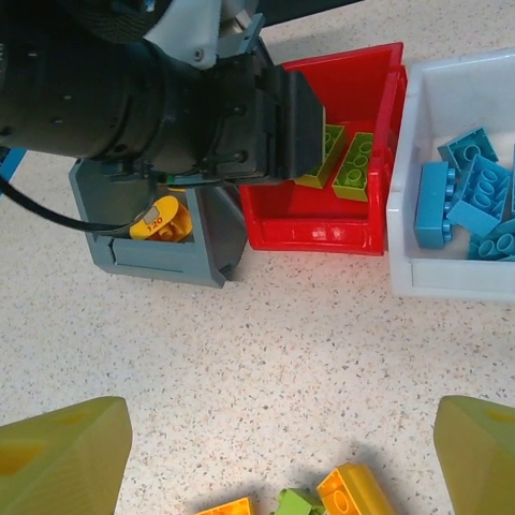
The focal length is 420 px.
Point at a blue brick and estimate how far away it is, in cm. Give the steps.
Location: (437, 188)
Endpoints: (432, 248), (437, 163)
Size in pixels = √((437 − 432)² + (248 − 163)²) = 85 px
Real size ≈ 6.9 cm
Depth = focal length × real size ÷ size in pixels = 420 × 6.9 ÷ 85 = 34.1 cm
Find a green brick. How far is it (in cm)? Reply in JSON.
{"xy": [351, 181], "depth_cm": 37.1}
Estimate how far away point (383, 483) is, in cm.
27.6
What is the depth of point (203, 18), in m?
0.210
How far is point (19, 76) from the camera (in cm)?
13.1
